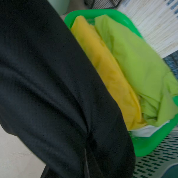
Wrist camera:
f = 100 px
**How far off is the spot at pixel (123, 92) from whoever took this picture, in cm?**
24.3 centimetres

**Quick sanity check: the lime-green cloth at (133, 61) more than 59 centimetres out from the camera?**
no

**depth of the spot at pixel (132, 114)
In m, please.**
0.248 metres

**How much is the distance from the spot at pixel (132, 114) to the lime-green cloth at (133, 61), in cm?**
11.6 centimetres

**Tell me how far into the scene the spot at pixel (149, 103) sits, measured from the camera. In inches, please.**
10.4 inches

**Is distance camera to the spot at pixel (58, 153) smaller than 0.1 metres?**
yes

